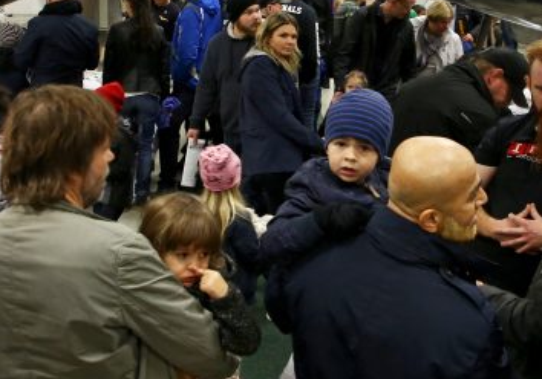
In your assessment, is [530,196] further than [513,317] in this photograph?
Yes

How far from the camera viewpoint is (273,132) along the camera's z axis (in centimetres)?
421

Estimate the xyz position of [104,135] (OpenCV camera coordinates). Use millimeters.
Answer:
(-413, -136, 1814)

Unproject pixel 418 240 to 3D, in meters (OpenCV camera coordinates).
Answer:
(0.35, 0.12, 1.77)

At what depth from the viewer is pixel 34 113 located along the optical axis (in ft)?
5.68

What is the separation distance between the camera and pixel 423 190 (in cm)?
174

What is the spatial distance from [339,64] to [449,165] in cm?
448

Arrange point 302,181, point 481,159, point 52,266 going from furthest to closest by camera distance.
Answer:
1. point 481,159
2. point 302,181
3. point 52,266

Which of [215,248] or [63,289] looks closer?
[63,289]

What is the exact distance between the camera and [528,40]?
7.02 m

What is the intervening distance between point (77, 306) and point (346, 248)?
0.66 m

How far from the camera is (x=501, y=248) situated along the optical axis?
280cm

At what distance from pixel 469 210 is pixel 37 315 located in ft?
3.41

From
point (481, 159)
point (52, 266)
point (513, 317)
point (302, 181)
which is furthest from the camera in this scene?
point (481, 159)

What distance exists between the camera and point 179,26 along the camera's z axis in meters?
5.86

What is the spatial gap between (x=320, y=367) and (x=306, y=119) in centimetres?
473

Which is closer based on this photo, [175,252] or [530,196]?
[175,252]

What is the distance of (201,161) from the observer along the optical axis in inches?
126

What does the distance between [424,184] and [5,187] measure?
3.27 feet

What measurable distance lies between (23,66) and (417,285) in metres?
4.32

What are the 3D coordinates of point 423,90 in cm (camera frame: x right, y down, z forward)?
(77, -50, 369)

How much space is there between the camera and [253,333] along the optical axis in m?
1.95

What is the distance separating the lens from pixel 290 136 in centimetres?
420
